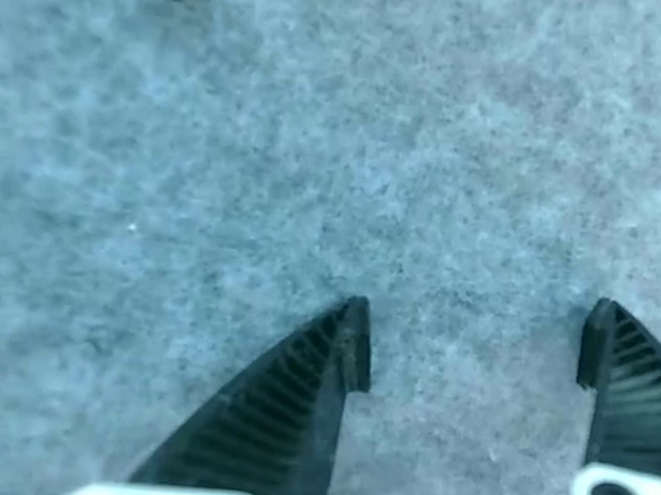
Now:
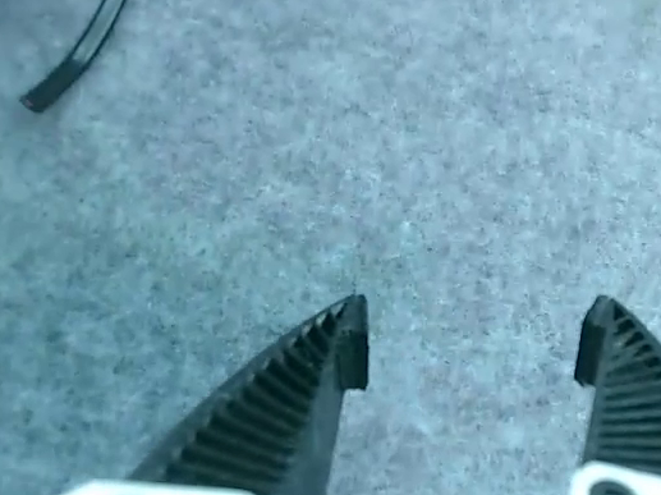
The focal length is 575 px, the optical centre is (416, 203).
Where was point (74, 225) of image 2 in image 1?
[231, 138]
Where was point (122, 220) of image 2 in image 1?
[287, 136]
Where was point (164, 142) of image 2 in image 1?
[343, 29]
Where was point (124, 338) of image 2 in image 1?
[288, 284]
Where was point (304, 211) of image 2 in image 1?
[518, 147]
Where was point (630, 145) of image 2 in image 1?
out of view
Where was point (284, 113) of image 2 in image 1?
out of view
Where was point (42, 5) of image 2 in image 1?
out of view
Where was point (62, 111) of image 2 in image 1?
out of view
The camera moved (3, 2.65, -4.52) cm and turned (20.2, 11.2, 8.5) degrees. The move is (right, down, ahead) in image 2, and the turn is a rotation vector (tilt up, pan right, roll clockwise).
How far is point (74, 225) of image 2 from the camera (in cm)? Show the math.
Same point in image 1: (231, 138)
Lens distortion: small
With the camera's turn undone = (231, 138) rotated by (-20.2, -11.2, -8.5) degrees = (95, 389)
Disparity in y = 389 - 225 = 164 px
Pixels from centre = 389 - 203 = 186 px
Depth = (focal length × move down - pixels from centre × move ahead) / disparity = (575 × 2.65 - 186 × (-4.52)) / 164 = (1523.75 - (-840.72)) / 164 = 2364.47 / 164 = 14.4 cm
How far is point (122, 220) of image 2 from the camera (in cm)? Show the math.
Same point in image 1: (287, 136)
Lens distortion: small
With the camera's turn undone = (287, 136) rotated by (-20.2, -11.2, -8.5) degrees = (162, 375)
Disparity in y = 375 - 220 = 155 px
Pixels from centre = 375 - 203 = 172 px
Depth = (focal length × move down - pixels from centre × move ahead) / disparity = (575 × 2.65 - 172 × (-4.52)) / 155 = (1523.75 - (-777.44)) / 155 = 2301.19 / 155 = 14.8 cm
